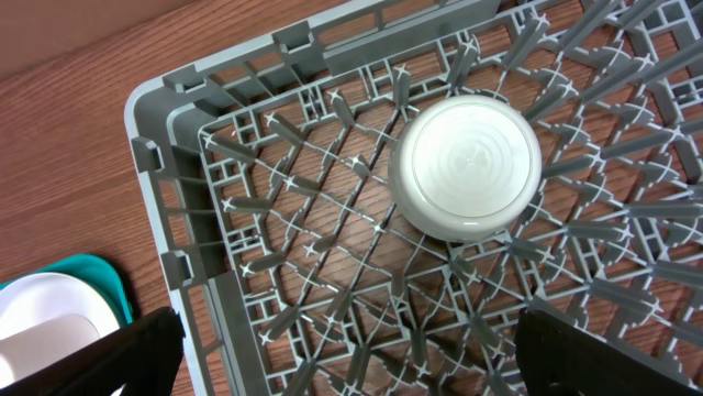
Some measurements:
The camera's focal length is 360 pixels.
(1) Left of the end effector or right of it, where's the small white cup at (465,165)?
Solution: right
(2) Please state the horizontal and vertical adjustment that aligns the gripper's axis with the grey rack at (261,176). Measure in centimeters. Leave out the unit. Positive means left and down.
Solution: +9.0, +6.2
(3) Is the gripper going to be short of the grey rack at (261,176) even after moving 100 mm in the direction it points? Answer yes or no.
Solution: yes
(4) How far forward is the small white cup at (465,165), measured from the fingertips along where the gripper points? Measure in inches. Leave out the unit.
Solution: 6.6
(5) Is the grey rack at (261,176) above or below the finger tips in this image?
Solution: above
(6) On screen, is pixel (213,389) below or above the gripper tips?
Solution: below
